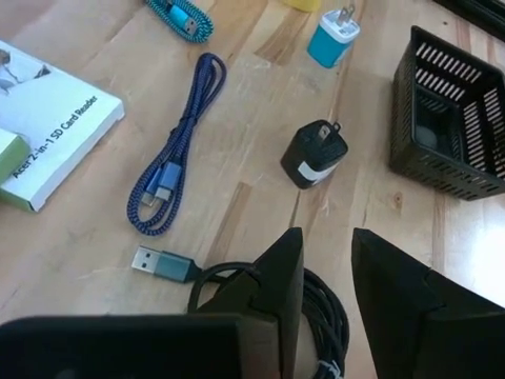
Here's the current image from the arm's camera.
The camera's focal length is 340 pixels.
<question>Measured horizontally, which side edge of the photo is a shorter distance from the black basket at x=456, y=146: left or right?</question>
<answer>Right</answer>
<question>Drag the black basket at x=456, y=146 horizontally toward the nearest side edge of the frame. Which of its sides is at the front, left or right?</question>
<answer>Right</answer>
